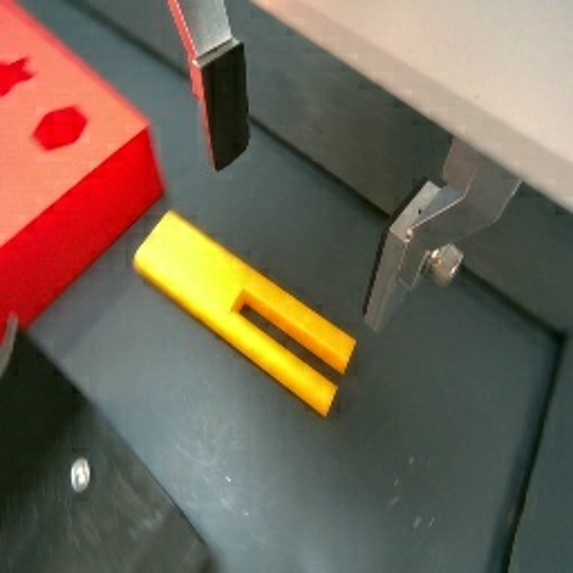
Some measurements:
Does the spot at (242,547) appear deeper in the image than the spot at (274,117)? Return JSON.
Answer: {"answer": false}
what depth is the spot at (430,527) at
(in millimetres) Return JSON.
Answer: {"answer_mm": 185}
Which is closest to the camera between the spot at (348,27) and the spot at (283,231)? Return JSON.
Answer: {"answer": "spot at (348,27)"}
